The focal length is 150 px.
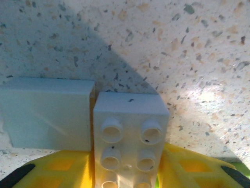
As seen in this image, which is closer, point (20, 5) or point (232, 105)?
point (20, 5)

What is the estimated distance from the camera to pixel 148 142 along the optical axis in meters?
0.07

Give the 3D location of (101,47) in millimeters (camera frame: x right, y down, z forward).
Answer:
(-11, -21, 69)

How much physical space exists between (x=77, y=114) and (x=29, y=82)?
2.7cm

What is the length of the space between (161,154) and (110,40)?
0.06m

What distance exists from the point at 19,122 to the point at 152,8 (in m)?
0.08

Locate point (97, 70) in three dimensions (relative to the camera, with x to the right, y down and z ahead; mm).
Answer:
(-14, -11, 74)

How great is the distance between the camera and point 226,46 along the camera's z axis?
0.228 ft

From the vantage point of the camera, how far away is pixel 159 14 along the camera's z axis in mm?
64

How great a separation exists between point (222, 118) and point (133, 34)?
6.8 centimetres

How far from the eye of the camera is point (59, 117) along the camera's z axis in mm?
67

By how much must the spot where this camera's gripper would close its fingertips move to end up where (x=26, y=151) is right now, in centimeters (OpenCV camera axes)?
(-6.3, 0.2, 0.1)

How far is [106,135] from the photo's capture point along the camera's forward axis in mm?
70

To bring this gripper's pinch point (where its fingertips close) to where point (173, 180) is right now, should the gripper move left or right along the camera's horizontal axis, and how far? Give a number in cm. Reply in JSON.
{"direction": "right", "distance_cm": 1.8}

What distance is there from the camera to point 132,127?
6.9cm

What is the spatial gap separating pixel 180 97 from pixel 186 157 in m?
0.03

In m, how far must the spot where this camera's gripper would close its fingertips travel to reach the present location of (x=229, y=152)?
0.07

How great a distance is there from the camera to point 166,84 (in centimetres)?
7.7

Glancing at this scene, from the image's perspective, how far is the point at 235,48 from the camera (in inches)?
2.76

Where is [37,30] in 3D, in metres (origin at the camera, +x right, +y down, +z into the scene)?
(-0.039, -0.028, 0.066)

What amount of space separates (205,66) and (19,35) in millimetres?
87

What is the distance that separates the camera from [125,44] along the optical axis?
6.9 cm
